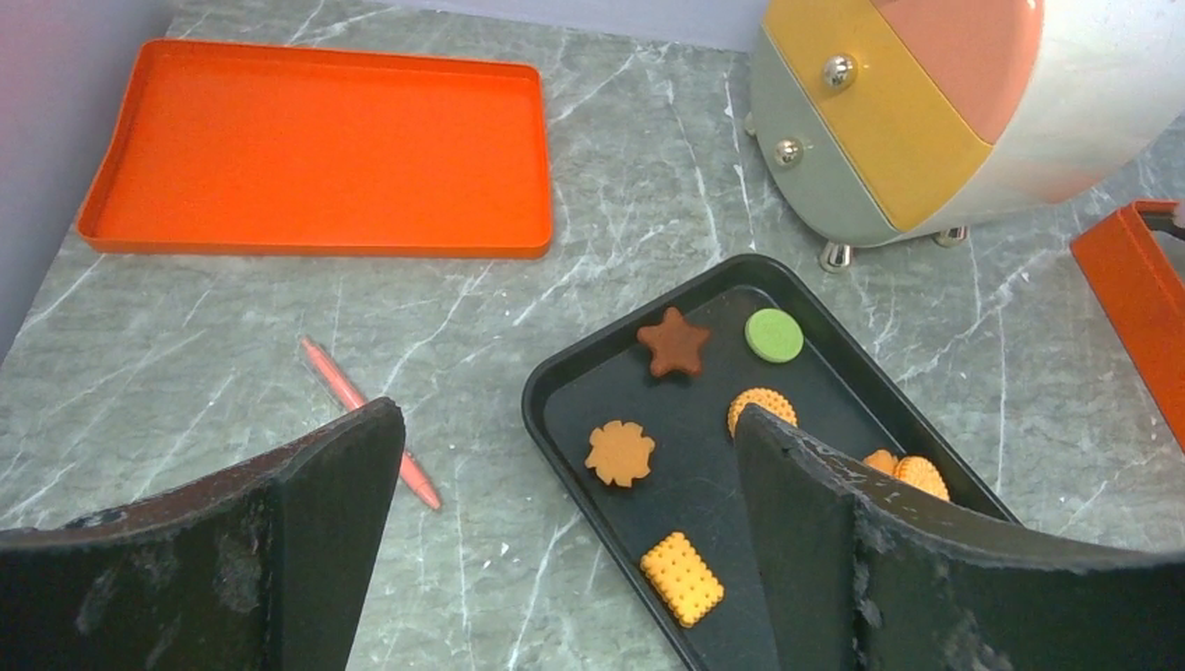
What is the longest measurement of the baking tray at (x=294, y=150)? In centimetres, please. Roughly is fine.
32 cm end to end.

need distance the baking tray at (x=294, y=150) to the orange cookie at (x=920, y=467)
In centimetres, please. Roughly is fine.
~52 cm

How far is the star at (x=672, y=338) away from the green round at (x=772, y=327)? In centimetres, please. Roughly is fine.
Roughly 8 cm in a straight line.

